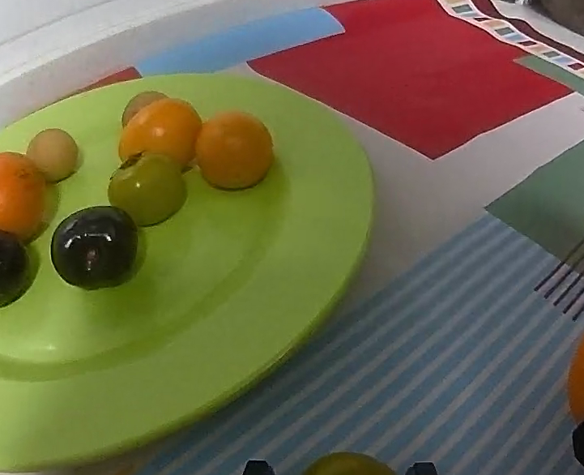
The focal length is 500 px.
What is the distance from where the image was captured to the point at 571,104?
0.29m

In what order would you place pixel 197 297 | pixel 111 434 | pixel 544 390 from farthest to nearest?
pixel 197 297 > pixel 544 390 > pixel 111 434

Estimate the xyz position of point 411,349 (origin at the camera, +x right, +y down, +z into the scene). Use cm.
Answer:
(3.8, 3.5, 15.1)

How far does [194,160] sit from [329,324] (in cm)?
9.2

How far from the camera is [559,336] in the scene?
15.2 cm

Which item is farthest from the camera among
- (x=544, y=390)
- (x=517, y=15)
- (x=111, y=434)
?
(x=517, y=15)

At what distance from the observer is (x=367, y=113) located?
265mm

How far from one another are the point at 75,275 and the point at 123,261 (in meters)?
0.02

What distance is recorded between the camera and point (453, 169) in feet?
0.74

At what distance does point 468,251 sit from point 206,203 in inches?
4.12

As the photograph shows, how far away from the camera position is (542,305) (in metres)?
0.16

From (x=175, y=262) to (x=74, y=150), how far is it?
3.66 inches

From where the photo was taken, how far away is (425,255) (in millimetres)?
182

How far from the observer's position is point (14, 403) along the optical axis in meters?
0.13

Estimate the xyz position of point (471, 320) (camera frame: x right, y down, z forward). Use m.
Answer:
(0.060, 0.027, 0.158)

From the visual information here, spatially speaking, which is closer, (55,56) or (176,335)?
(176,335)

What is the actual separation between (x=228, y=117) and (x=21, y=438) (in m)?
0.14

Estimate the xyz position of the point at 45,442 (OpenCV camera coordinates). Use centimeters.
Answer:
(-6.7, 5.0, 11.3)

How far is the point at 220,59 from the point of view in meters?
0.31

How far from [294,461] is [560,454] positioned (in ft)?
0.26

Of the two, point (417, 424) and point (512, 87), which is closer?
point (417, 424)

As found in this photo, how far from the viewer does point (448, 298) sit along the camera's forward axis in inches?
6.53

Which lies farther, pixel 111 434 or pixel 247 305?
pixel 247 305
